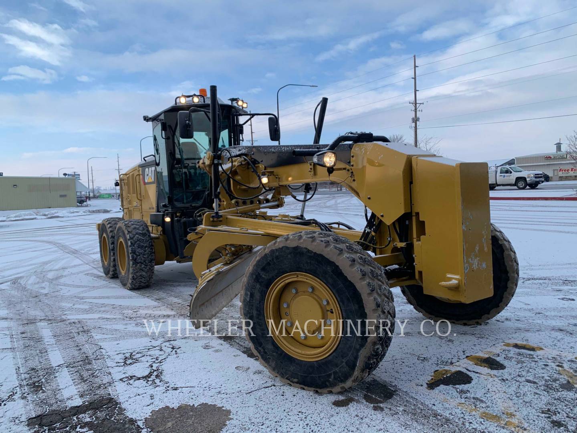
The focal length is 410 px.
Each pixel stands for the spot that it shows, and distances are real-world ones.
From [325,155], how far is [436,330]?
2.23 meters

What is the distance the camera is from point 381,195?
3.47m

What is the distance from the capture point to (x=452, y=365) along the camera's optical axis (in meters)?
3.52

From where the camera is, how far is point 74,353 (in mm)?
4207

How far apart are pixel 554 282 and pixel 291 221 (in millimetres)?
3931

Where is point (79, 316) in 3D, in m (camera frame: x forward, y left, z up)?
(5.52, 2.79, -1.34)

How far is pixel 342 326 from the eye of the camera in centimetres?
297

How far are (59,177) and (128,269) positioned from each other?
52937 mm

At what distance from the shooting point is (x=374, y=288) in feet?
9.45

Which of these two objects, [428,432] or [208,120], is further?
[208,120]

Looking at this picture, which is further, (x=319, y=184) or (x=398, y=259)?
(x=319, y=184)

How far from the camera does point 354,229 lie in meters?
5.09

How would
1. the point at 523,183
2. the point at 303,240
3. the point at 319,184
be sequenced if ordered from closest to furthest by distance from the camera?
1. the point at 303,240
2. the point at 319,184
3. the point at 523,183

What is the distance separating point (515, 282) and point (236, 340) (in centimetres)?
287

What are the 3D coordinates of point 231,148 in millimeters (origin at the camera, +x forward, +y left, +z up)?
(5059, 695, 828)

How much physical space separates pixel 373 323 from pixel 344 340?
0.88ft

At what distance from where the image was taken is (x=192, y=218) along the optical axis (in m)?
6.75

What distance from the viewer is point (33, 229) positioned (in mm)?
20594

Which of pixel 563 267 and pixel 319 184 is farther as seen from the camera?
pixel 563 267

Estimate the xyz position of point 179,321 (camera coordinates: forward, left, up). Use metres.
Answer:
(5.11, 1.35, -1.30)

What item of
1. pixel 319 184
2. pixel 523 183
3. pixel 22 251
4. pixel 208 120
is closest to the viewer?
pixel 319 184

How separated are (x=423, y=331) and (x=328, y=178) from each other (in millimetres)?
1916

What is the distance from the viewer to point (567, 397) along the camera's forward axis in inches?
115
